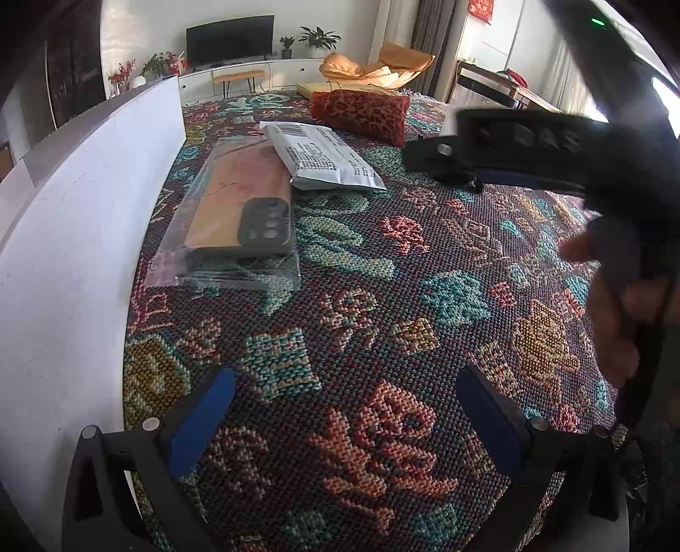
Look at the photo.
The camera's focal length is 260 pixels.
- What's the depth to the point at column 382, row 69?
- The camera is 130.1 centimetres from the point at column 382, row 69.
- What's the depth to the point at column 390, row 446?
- The camera is 10.5 centimetres from the point at column 390, row 446.
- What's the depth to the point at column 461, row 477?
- The camera is 9.6 centimetres from the point at column 461, row 477.
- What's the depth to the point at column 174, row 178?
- The camera is 20.6 centimetres from the point at column 174, row 178.
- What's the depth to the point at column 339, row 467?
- The camera is 9.7 centimetres from the point at column 339, row 467.
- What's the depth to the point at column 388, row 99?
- The camera is 26.0 centimetres from the point at column 388, row 99.
